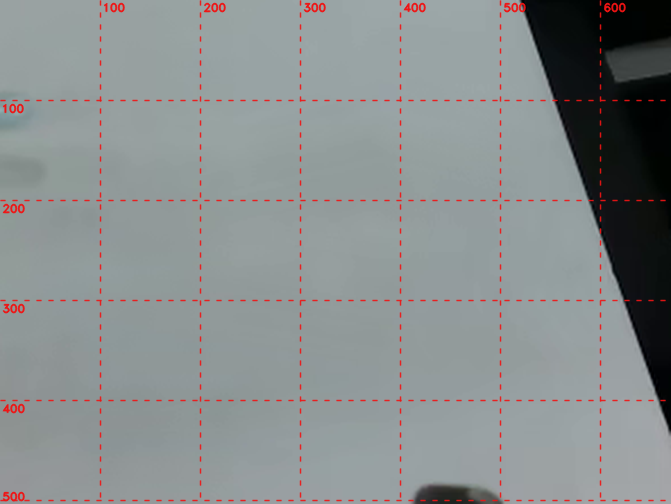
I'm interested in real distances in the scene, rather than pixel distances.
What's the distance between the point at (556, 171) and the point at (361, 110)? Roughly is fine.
83 millimeters
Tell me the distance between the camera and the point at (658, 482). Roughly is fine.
512 millimeters
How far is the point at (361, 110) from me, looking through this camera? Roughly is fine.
569 millimeters
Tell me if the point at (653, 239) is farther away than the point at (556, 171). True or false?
True
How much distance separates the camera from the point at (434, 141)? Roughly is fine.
567 millimeters
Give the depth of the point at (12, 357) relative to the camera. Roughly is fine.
489 millimeters
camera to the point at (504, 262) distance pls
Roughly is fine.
546 millimeters
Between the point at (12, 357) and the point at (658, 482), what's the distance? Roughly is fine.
236 millimeters
